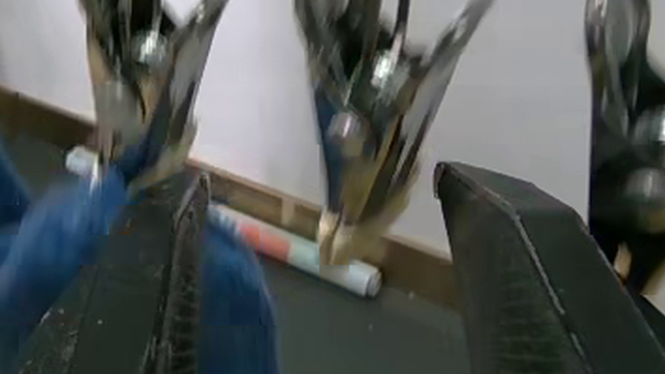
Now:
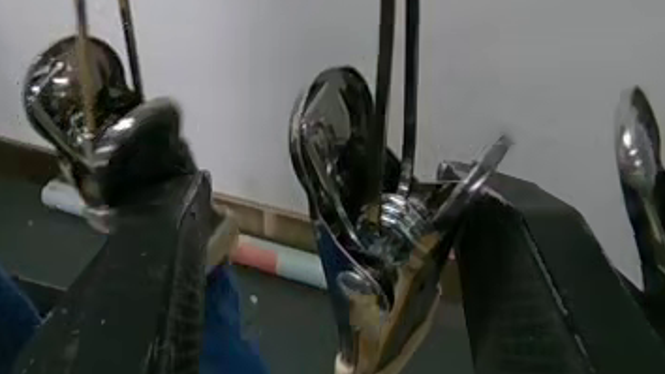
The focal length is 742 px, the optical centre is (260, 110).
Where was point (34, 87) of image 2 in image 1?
moved
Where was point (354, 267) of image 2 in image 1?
moved
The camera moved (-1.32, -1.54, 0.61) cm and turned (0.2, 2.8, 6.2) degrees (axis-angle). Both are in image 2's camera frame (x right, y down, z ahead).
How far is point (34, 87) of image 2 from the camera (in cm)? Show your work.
In image 1: it moved, so can't triangulate
Estimated depth ≈ 11.5 cm
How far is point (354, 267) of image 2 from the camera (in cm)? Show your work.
In image 1: it moved, so can't triangulate
Estimated depth ≈ 9.7 cm
